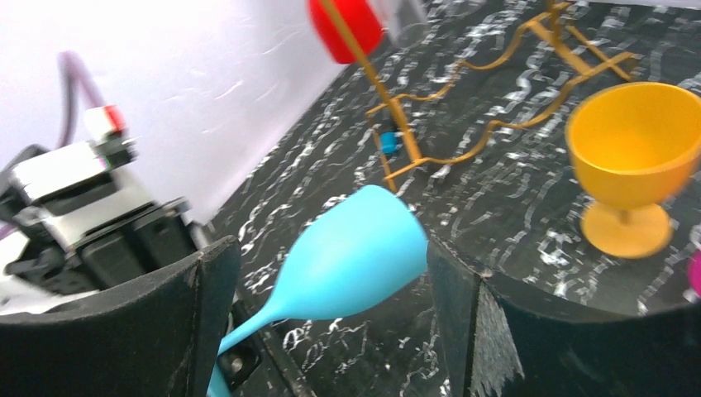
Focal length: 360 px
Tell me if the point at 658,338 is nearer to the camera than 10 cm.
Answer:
Yes
